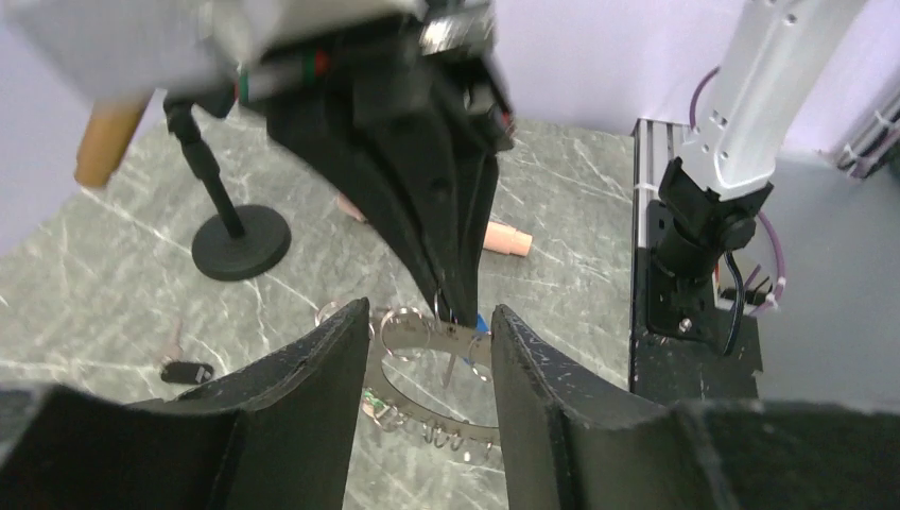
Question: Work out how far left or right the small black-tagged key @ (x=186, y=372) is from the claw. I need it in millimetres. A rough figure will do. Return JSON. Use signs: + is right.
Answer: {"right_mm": -247}

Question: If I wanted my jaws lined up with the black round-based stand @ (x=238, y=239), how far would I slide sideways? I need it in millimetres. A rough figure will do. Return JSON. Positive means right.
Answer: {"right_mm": -239}

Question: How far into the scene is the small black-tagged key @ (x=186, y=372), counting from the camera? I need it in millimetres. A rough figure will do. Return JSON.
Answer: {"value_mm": 436}

